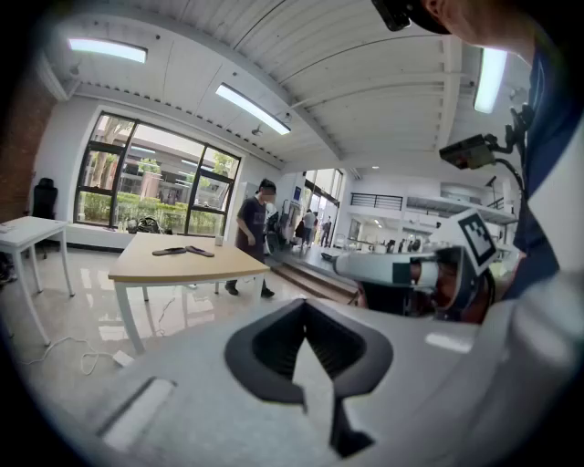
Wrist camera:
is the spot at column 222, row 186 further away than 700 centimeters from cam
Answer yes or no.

no

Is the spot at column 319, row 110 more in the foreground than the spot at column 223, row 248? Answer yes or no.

no

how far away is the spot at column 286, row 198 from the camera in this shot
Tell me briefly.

Approximately 427 centimeters.

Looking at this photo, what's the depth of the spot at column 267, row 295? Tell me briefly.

Looks like 173 centimeters.

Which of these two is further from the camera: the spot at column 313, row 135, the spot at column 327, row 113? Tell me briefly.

The spot at column 313, row 135 is deeper.

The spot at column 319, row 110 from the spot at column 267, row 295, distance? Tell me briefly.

I get 273 centimeters.

